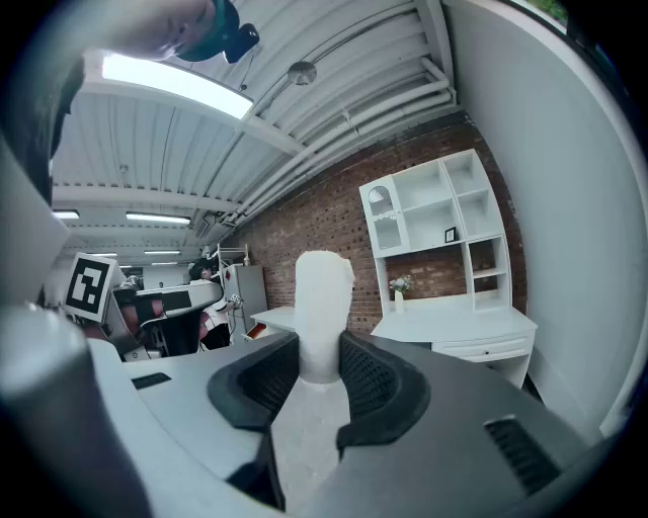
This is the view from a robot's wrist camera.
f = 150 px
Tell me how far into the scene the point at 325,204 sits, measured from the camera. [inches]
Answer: The point at 325,204 sits about 73.5 inches away.
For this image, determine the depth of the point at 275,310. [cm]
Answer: Looks like 212.6 centimeters.
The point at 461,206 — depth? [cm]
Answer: It's about 90.5 centimeters away.
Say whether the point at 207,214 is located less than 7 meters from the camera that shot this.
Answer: Yes
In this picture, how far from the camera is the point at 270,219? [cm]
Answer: I'd estimate 254.9 centimeters.
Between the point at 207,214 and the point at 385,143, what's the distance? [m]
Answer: Just about 3.710 meters.
